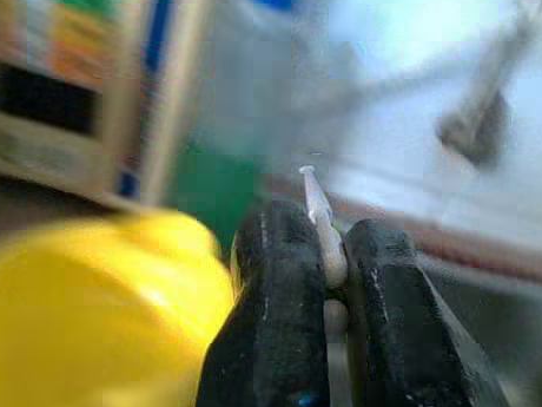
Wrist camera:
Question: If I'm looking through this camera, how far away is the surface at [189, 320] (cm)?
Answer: 25.1 cm.

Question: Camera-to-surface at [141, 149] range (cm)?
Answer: 31.5 cm.

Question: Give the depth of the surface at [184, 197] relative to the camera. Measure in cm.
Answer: 33.5 cm.

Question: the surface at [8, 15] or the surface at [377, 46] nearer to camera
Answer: The surface at [8, 15].

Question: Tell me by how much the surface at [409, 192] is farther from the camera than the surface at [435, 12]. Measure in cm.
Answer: 7.9 cm.

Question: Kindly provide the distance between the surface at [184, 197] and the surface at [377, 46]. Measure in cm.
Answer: 26.4 cm.

